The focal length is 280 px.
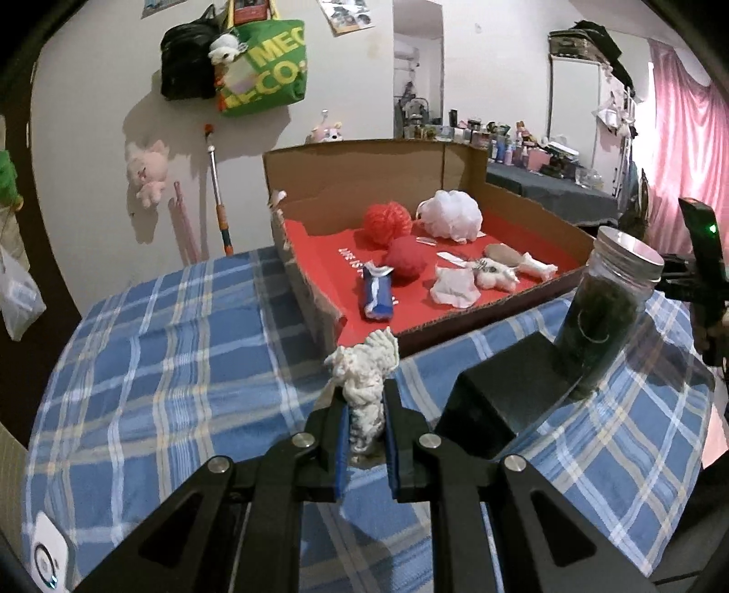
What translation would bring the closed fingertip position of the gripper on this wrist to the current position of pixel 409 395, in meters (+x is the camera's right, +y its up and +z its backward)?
(0.031, -0.019, -0.054)

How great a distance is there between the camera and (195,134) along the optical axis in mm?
776

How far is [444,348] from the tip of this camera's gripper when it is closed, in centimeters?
9.8

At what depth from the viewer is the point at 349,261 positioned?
336 mm

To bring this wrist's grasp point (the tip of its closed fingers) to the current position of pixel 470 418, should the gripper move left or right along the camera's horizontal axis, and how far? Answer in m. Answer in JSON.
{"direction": "right", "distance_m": 0.050}

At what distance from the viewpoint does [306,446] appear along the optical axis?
0.251ft

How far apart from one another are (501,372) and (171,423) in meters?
0.217

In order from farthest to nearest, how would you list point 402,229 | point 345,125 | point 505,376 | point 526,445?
point 345,125
point 402,229
point 526,445
point 505,376

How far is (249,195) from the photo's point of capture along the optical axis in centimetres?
103.5

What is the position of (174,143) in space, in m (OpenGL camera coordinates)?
(-0.755, 0.684, -0.756)

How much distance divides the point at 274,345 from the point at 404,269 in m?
0.148

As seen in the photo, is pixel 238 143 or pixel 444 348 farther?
pixel 238 143

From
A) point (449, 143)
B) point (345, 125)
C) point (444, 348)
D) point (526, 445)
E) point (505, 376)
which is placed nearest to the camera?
point (505, 376)

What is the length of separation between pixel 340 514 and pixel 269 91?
1.082 m

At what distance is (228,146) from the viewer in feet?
2.867

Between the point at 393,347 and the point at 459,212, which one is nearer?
the point at 393,347

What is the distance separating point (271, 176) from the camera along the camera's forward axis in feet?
1.041

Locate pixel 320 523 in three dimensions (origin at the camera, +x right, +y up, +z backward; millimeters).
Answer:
(-24, -111, -119)

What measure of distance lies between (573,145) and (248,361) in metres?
2.224

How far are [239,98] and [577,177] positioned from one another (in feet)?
5.677

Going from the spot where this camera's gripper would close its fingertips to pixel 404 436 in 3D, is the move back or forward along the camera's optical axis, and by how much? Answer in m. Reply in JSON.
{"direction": "back", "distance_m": 0.048}

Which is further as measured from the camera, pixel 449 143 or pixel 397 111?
pixel 397 111

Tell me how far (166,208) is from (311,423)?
1241 mm

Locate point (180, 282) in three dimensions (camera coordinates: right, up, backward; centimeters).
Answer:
(-25.0, 4.6, -31.6)

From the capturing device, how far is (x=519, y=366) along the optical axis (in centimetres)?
12.3

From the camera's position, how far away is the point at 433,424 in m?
0.170

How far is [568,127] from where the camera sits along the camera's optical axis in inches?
47.96
